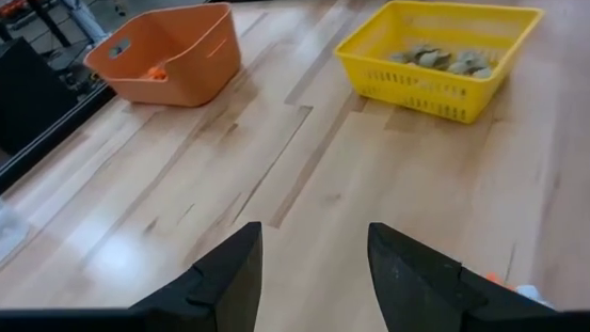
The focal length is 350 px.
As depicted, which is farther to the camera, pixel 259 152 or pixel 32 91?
pixel 32 91

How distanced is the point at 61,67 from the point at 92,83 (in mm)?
581

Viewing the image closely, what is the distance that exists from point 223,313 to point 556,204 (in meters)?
0.266

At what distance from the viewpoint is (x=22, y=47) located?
7.273ft

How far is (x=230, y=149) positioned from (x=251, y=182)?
0.061m

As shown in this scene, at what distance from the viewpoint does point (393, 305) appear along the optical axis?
0.283 feet

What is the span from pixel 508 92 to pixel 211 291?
13.97 inches

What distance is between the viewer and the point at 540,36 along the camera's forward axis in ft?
1.219

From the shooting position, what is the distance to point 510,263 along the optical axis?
0.224 meters

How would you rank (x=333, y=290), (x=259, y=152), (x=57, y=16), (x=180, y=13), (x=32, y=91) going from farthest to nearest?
(x=57, y=16) → (x=32, y=91) → (x=180, y=13) → (x=259, y=152) → (x=333, y=290)

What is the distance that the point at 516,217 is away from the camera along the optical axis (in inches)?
9.61

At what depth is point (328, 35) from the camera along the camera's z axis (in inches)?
19.59

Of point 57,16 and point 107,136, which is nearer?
point 107,136

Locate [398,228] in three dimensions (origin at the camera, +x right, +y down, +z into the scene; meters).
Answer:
(0.078, 0.048, 0.262)

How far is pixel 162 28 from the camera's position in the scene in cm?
54.7

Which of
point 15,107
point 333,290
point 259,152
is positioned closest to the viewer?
point 333,290

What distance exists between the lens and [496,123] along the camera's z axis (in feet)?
1.006

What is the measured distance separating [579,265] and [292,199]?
0.203m

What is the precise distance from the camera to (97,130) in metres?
0.493

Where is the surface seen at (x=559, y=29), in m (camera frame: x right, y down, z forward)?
(0.277, -0.143, 0.371)

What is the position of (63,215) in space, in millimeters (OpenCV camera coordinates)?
(-264, 56, 382)

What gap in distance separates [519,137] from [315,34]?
12.53 inches

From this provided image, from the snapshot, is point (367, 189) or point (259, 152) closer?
point (367, 189)
